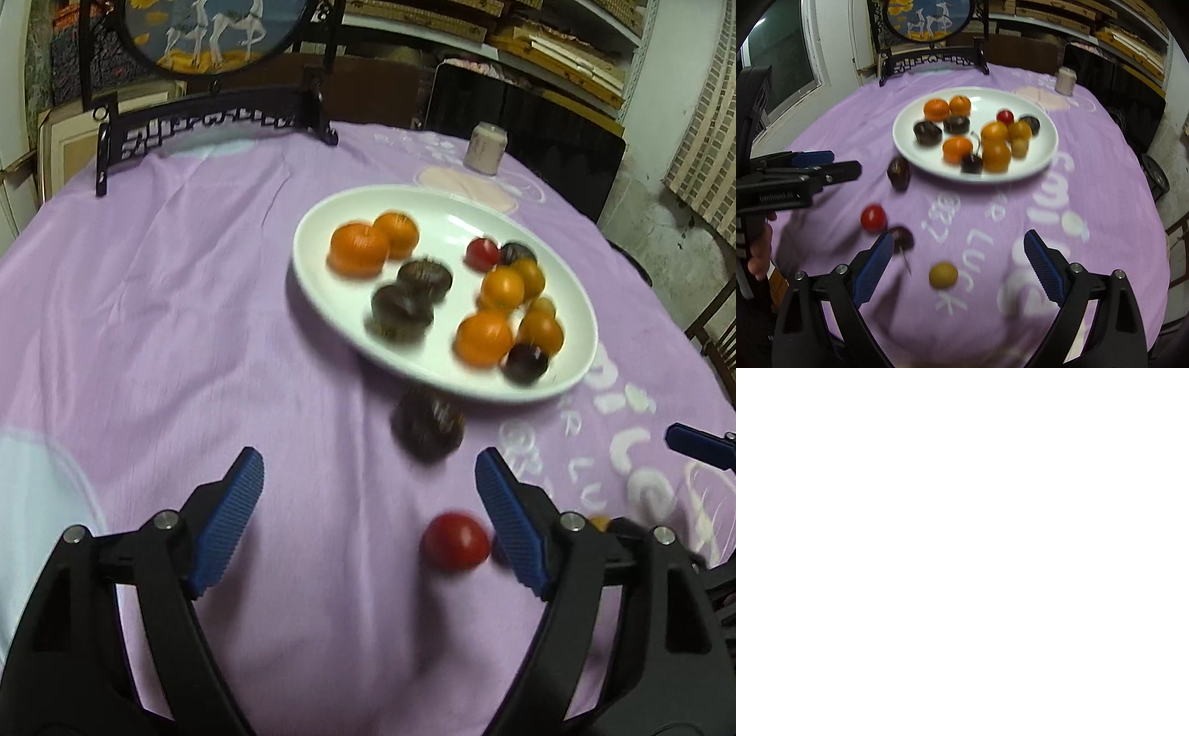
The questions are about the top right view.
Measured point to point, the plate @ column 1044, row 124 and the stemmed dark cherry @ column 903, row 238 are 268 mm apart.
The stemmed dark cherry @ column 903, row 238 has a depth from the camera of 152 mm.
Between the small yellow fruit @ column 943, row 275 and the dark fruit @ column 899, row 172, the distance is 121 mm.
